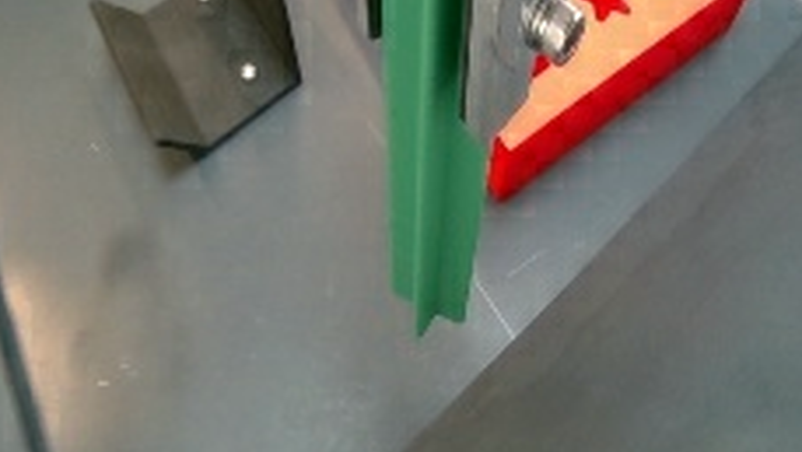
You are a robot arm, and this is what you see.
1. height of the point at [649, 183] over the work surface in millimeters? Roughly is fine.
approx. 0 mm
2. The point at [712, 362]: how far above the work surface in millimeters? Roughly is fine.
approx. 89 mm
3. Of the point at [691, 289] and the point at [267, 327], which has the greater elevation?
the point at [691, 289]
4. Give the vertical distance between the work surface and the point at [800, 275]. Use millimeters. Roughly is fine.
approx. 94 mm
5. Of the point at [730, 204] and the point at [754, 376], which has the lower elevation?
the point at [730, 204]
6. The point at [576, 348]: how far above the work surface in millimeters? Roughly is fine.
approx. 39 mm
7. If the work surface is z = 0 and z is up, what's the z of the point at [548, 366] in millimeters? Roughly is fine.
approx. 34 mm
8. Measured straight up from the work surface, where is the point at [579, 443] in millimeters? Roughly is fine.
approx. 70 mm
